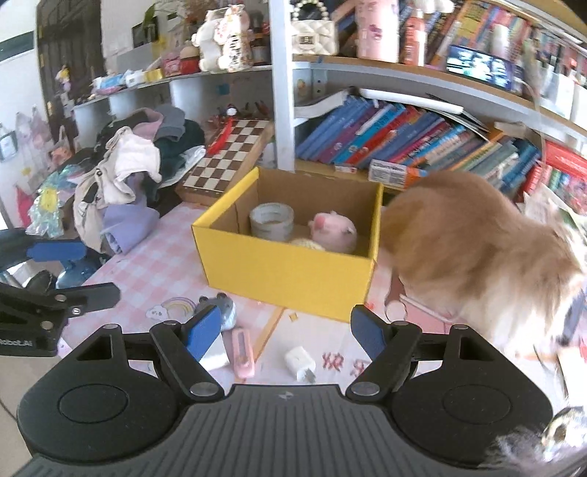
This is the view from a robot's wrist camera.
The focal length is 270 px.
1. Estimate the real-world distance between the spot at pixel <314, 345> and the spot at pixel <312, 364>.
0.048 meters
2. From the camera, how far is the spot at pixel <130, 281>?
0.430 meters
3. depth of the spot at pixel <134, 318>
0.366 meters
